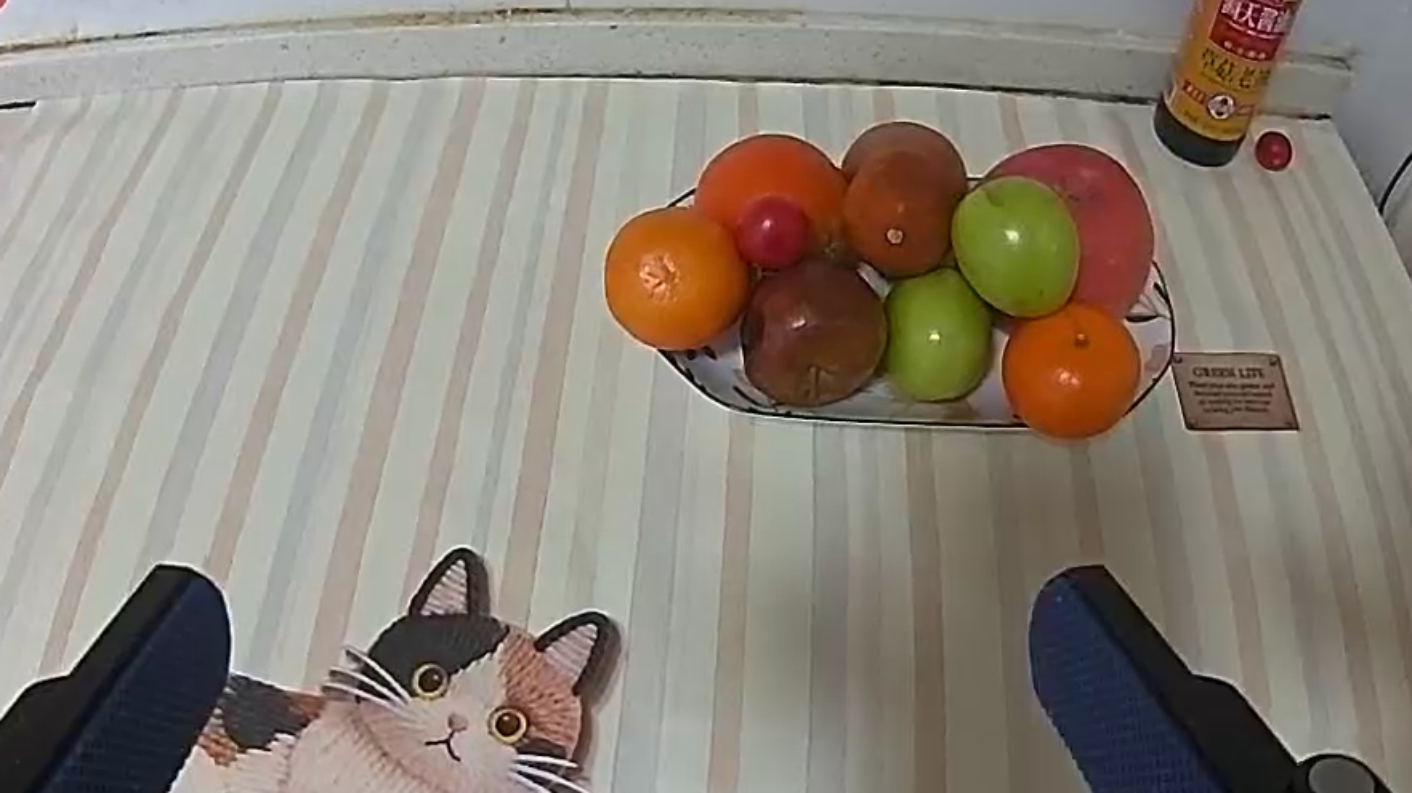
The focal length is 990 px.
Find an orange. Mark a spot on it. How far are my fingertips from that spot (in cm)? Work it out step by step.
Where the fingertips would meet: pixel (622, 540), depth ≈ 13.1 cm
Orange: pixel (673, 277), depth ≈ 42.2 cm
Forward = object depth - fingertip depth = 42.2 - 13.1 = 29.1 cm
Right of the fingertips ≈ 2.2 cm
Down from the fingertips ≈ -3.8 cm
Distance = sqrt(forward^2 + right^2 + down^2) = sqrt(29.1^2 + 2.2^2 + (-3.8)^2) = 29.4 cm
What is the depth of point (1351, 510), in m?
0.399
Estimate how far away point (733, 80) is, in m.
0.616
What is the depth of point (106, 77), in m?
0.651
